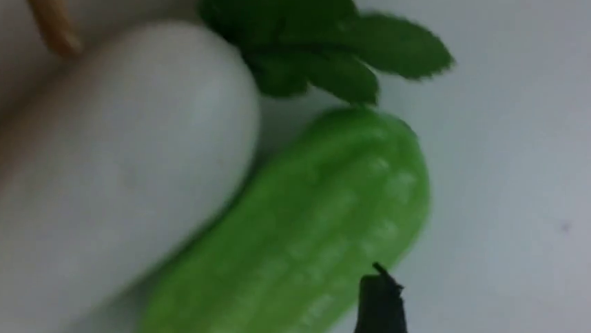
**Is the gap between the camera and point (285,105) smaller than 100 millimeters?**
No

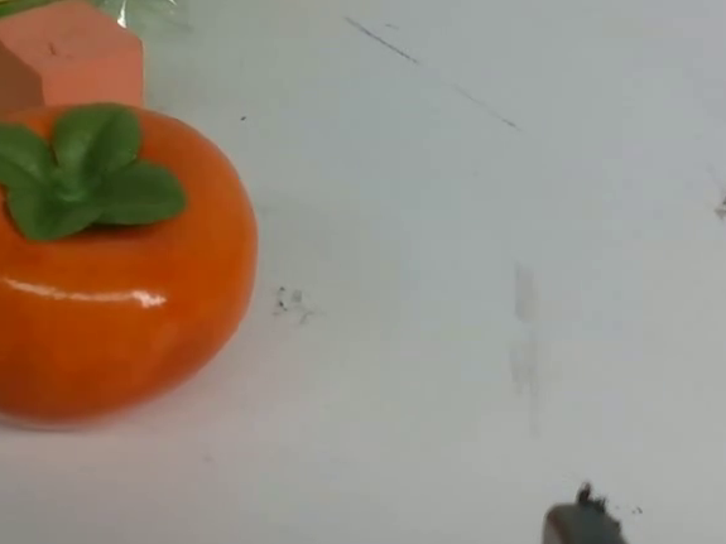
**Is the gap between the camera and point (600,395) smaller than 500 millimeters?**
Yes

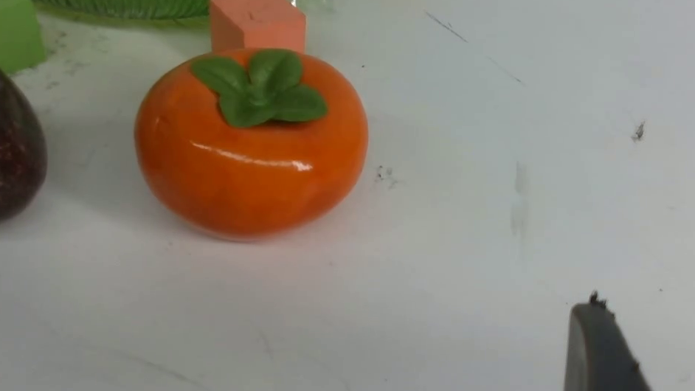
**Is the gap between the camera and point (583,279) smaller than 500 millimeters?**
Yes

